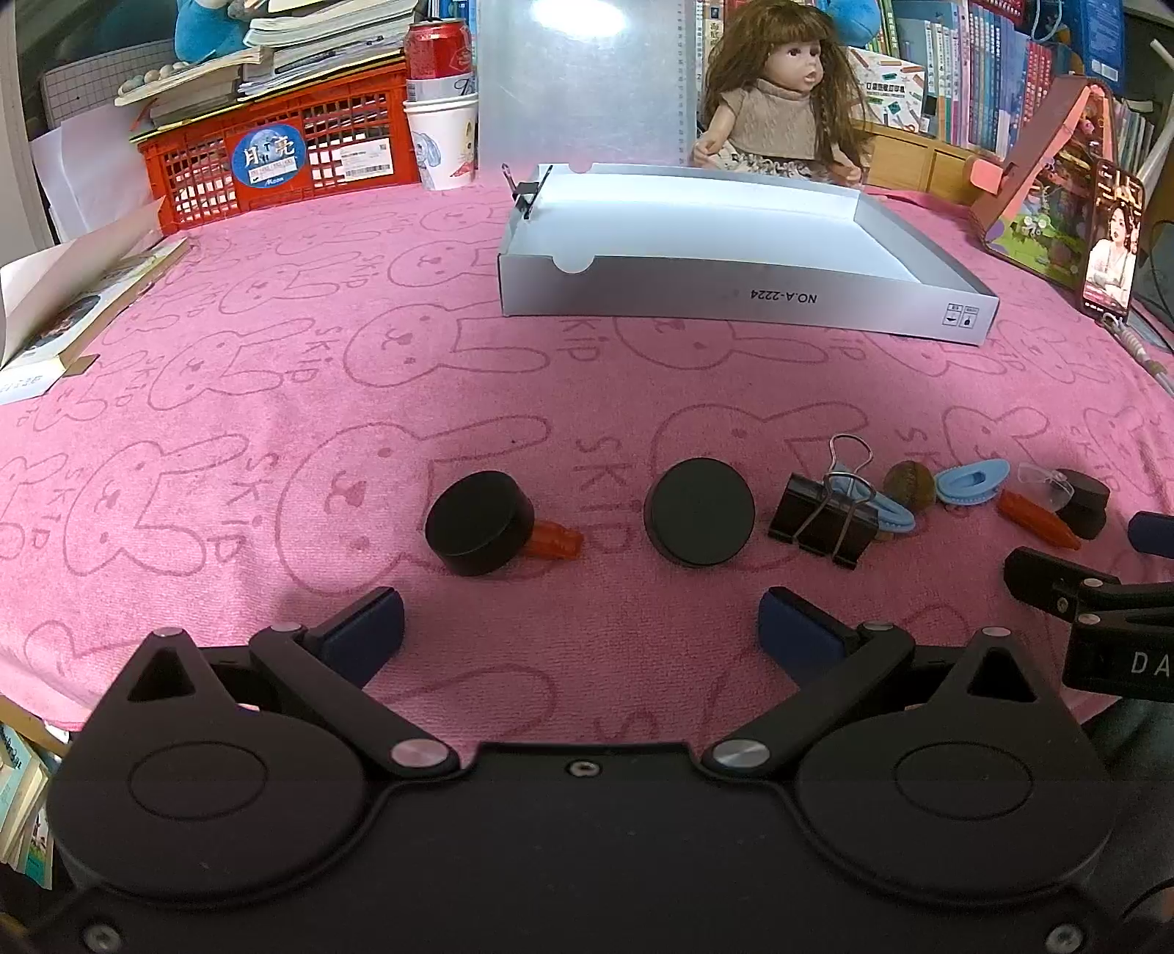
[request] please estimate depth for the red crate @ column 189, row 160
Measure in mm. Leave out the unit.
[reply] 465
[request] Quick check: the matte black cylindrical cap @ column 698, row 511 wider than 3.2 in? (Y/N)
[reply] N
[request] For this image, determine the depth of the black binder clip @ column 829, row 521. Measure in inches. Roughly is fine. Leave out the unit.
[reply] 6
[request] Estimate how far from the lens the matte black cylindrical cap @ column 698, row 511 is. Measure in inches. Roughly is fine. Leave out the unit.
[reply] 6
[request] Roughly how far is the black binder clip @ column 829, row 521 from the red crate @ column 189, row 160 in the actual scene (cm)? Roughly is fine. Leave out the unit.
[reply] 75
